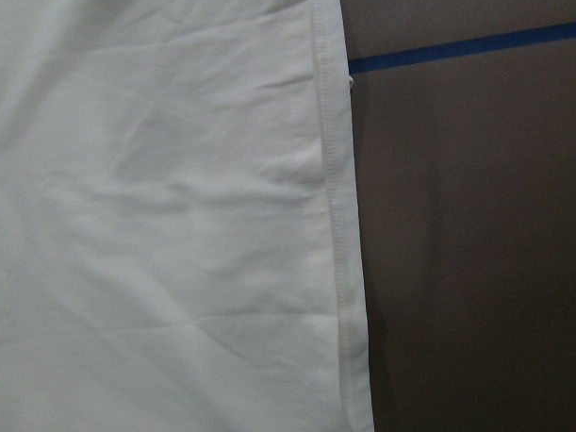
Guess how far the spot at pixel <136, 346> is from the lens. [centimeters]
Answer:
33.8
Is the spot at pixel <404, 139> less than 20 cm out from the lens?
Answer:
no
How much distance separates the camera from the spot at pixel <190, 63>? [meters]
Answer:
0.316
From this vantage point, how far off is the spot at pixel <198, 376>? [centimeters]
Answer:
33.1
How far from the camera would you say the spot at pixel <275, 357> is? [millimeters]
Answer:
321
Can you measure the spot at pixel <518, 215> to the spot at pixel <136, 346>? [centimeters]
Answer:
29.3
